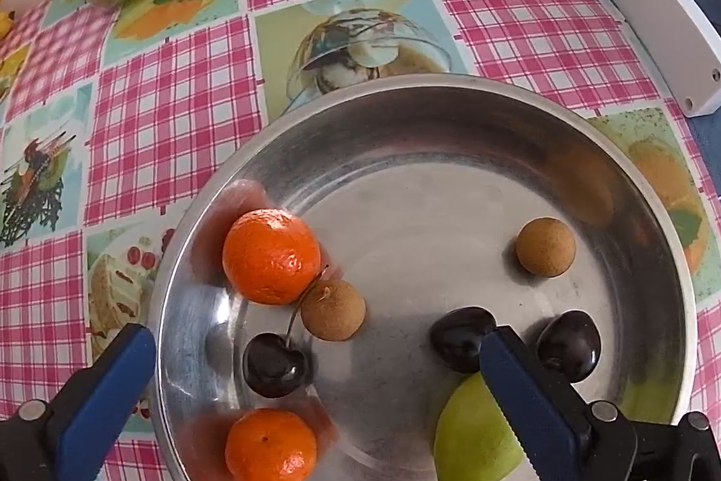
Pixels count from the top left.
Question: From this vantage point, how far off is the small brown round fruit at (333, 310)? Report lengths in centimetres.
Answer: Its depth is about 14.9 cm.

Question: The bright orange mandarin at (269, 250) and the steel bowl at (415, 178): which of them is farther from the lens?
Answer: It's the steel bowl.

Question: Determine whether the bright orange mandarin at (269, 250) is wider than 5 cm.
Answer: No.

Question: 1 cm wide hole, the small brown round fruit at (333, 310) pass or not
Answer: No.

